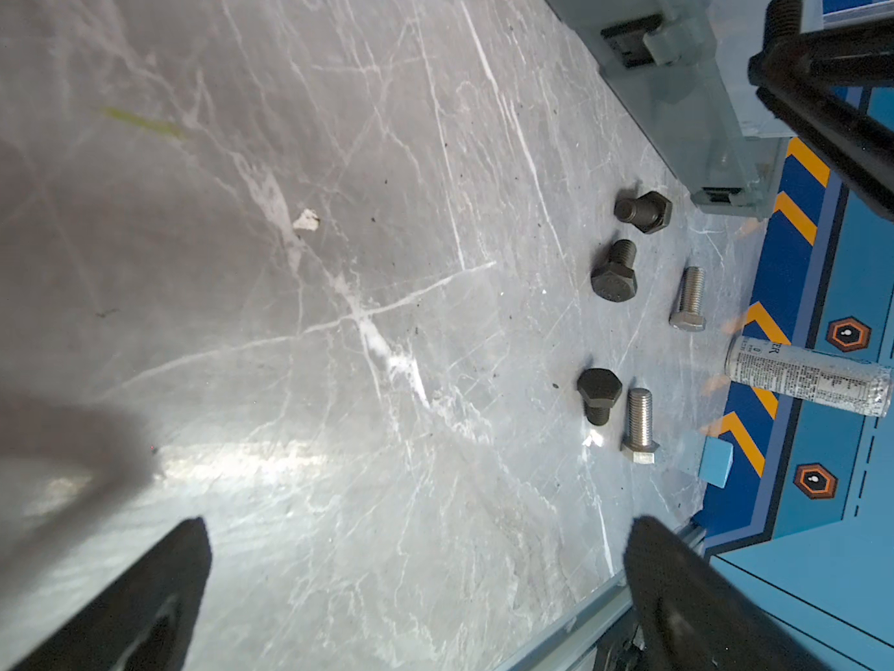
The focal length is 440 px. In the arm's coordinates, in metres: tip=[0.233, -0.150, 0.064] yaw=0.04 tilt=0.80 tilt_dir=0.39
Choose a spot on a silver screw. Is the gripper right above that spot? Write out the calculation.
Silver screw: pixel (688, 320)
Where the gripper would land: (291, 445)
Offset right in the image ≈ 0.348 m
Offset up in the image ≈ -0.027 m (as if seen from straight overhead; perspective puts the point's pixel above the landing spot)
Image right, in the arm's axes = (cos(yaw), sin(yaw)) = (cos(0.04), sin(0.04)) = (0.999, 0.040)
Image up, in the arm's axes = (-sin(yaw), cos(yaw)) = (-0.040, 0.999)
Move = offset right × image right + offset up × image up = 0.348 × (0.999, 0.040) + (-0.027) × (-0.040, 0.999) = (0.349, -0.013) m
New position = tip + move = (0.233, -0.150) + (0.349, -0.013) = (0.582, -0.163) m
Distance to move = √(0.349² + (-0.013)²) = 0.349 m
Lined up (within 0.02 m)? 0.349 ≥ 0.02, so no
